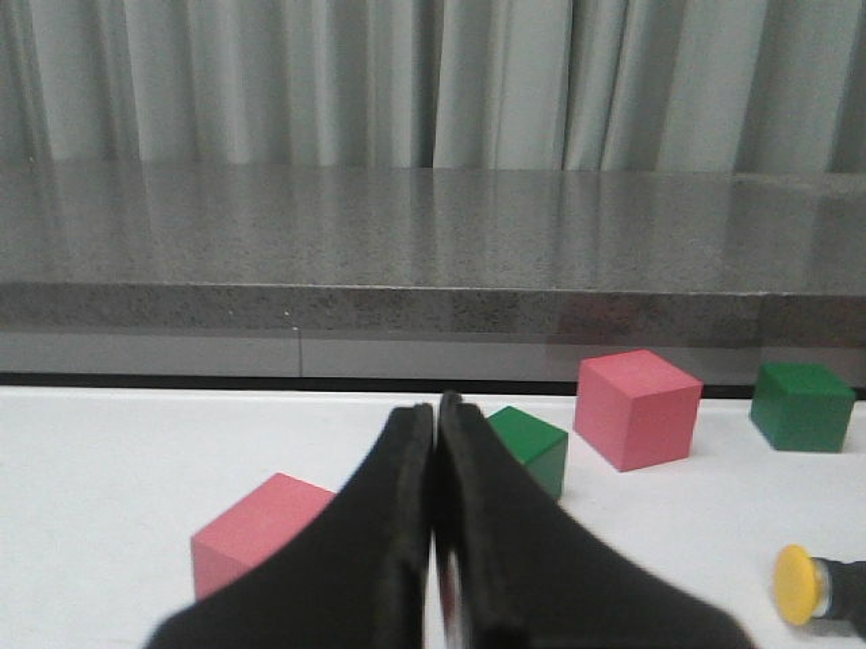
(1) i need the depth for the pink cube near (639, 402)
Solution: 17.8 inches
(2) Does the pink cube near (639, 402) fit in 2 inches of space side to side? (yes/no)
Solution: no
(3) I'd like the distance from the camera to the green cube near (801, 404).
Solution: 19.1 inches
